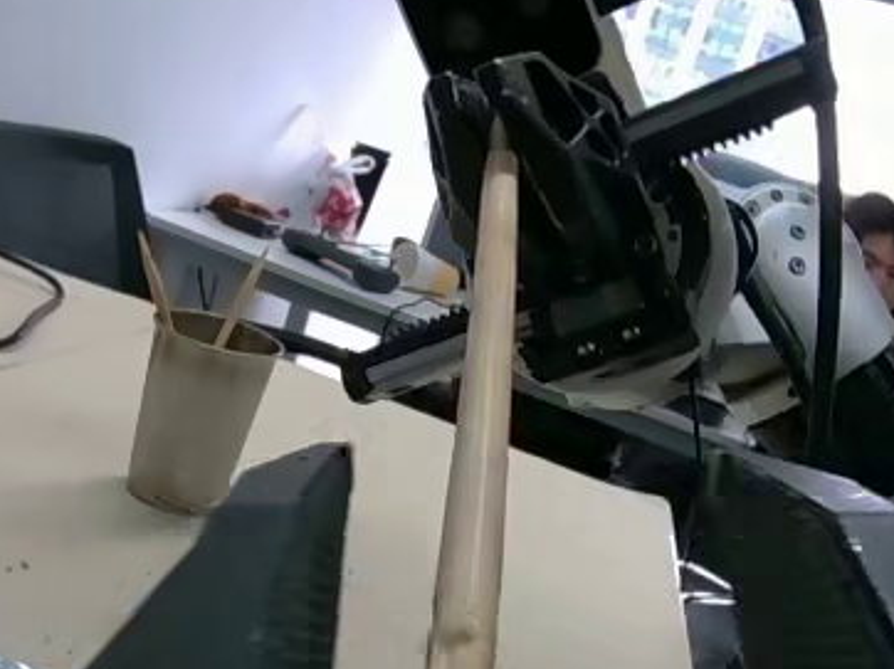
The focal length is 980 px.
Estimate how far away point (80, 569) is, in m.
0.383
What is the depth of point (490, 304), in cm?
11.9
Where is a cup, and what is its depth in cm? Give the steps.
Position in the image: (201, 391)
Edge pixels: (143, 398), (249, 430)
Span in the image = √((249 − 143)² + (430 − 398)²) = 111 px
True span ≈ 5.1 cm
Distance from the camera = focal length × true span ÷ span in the image = 980 × 5.1 ÷ 111 = 45.0 cm
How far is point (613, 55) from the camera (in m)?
0.238
